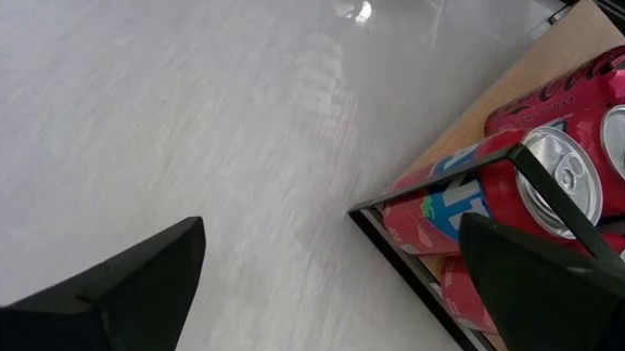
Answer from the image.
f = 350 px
From the viewpoint of this photo, point (490, 178) is 6.8 inches away.
From the viewpoint of this photo, point (572, 95) is 9.6 inches away.
From the viewpoint of this photo, point (75, 88) is 10.4 inches away.
From the viewpoint of this photo, point (74, 125) is 10.1 inches away.
